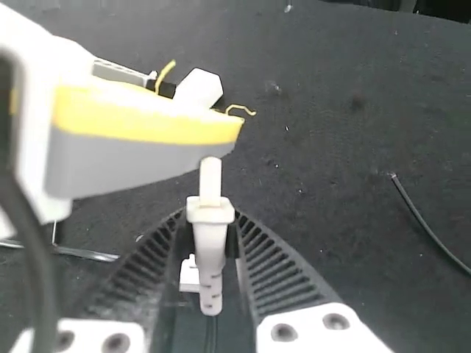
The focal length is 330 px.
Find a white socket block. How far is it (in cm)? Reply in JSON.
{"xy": [200, 84], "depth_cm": 29.8}
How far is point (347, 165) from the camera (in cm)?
24.7
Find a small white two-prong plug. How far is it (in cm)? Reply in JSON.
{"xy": [207, 243], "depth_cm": 11.6}
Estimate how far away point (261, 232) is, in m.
0.111
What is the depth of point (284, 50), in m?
0.345
